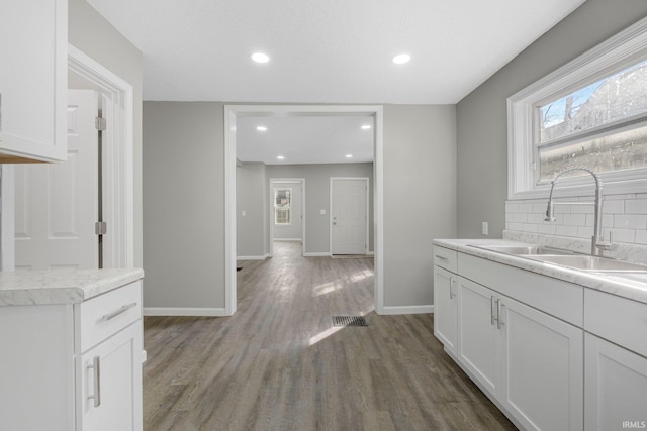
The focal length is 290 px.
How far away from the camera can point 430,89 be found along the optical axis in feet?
9.45

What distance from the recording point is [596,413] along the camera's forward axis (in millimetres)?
1013

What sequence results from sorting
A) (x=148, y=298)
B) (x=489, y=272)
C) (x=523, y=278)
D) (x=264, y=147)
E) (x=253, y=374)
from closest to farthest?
(x=523, y=278) → (x=489, y=272) → (x=253, y=374) → (x=148, y=298) → (x=264, y=147)

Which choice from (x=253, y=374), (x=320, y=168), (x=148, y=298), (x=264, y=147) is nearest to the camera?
(x=253, y=374)

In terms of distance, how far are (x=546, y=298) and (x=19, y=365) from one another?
189 cm

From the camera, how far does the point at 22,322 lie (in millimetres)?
866

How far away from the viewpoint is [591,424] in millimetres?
1029

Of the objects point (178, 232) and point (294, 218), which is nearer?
point (178, 232)

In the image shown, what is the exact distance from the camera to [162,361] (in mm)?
2230

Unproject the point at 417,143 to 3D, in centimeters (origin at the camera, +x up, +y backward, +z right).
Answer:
(81, -328, 105)

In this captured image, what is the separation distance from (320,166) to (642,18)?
6570 mm

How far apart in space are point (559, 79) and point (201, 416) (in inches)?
119

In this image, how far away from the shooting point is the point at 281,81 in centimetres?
270

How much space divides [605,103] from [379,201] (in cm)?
191

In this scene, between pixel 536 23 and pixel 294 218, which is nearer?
pixel 536 23

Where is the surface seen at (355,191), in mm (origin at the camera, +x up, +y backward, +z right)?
(650, -7797, 853)

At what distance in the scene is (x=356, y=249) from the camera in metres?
7.78

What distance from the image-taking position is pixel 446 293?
2.19 metres

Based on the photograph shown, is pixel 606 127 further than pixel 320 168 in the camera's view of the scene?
No

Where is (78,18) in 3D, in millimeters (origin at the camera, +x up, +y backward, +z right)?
(1116, -1648, -1388)

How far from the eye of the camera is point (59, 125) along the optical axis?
1201 mm

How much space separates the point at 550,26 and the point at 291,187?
9.84m

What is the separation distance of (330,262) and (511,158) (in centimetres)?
476
